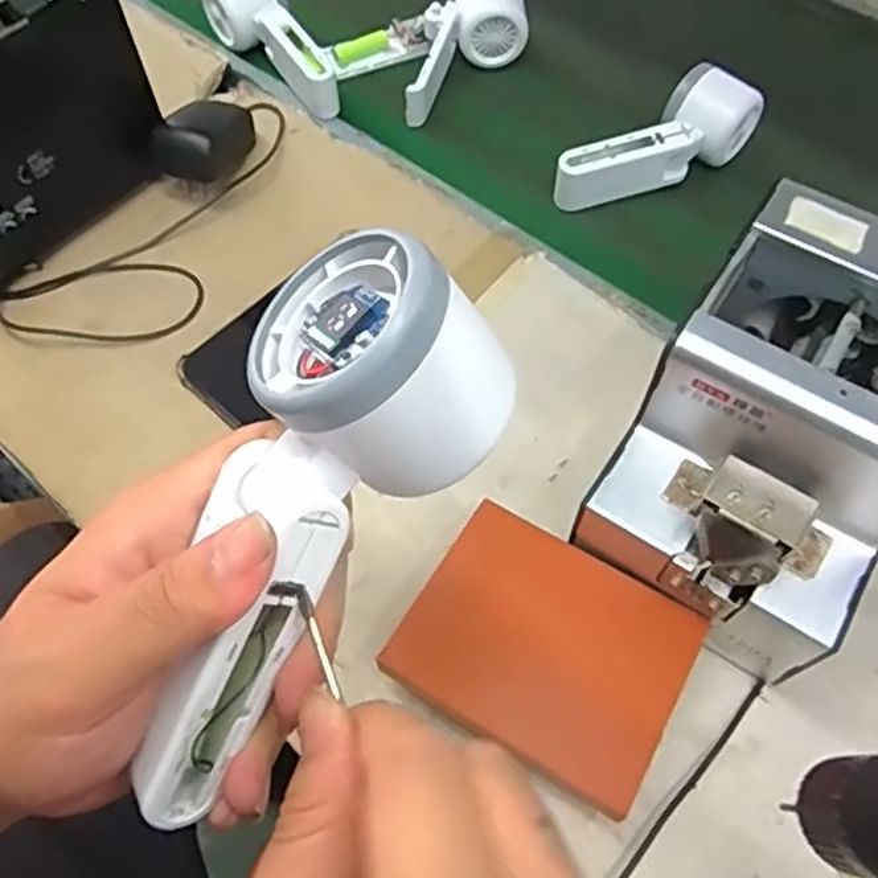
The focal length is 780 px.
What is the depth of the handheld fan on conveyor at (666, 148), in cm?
58.8
